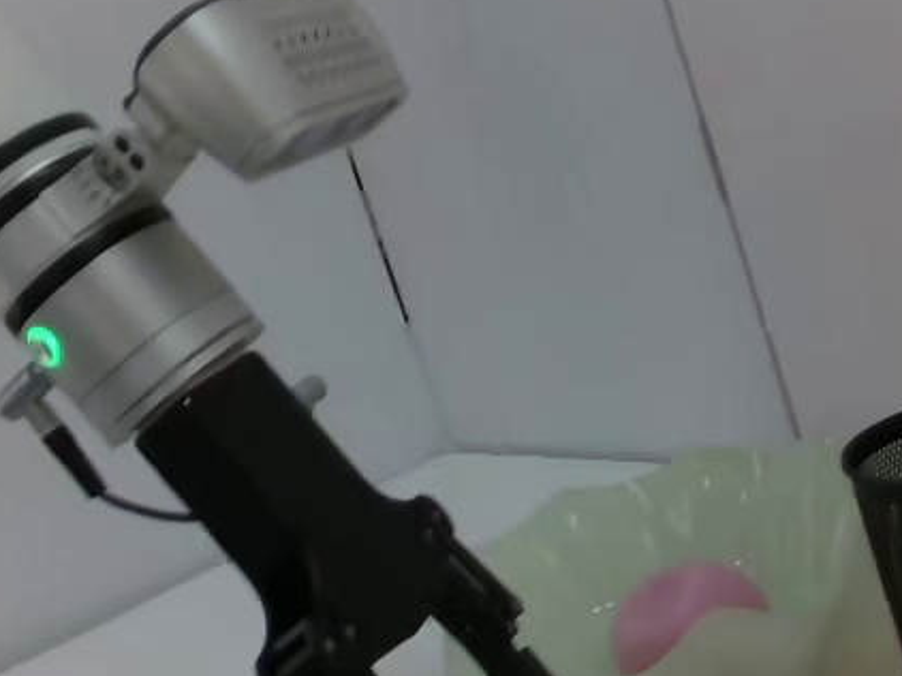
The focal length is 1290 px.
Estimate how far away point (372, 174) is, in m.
1.045
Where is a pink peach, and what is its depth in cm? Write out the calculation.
Location: (691, 610)
Endpoints: (614, 641), (742, 576)
Size in pixels = sqrt((742 - 614)**2 + (641 - 576)**2) = 144 px
Actual size ~ 5.9 cm
Distance = focal length * actual size / size in pixels = 1290 * 5.9 / 144 = 52.9 cm
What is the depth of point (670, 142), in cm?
75.9
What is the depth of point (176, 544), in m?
1.005
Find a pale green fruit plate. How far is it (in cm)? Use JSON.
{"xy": [776, 520], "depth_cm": 62.3}
